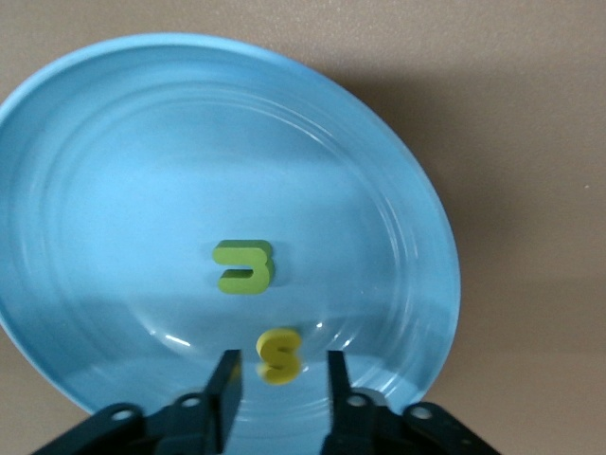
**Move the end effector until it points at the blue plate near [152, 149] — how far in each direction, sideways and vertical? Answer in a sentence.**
Relative to where the gripper currently aims, the blue plate lies 5.0 cm left and 9.6 cm up.

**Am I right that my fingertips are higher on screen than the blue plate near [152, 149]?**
No.

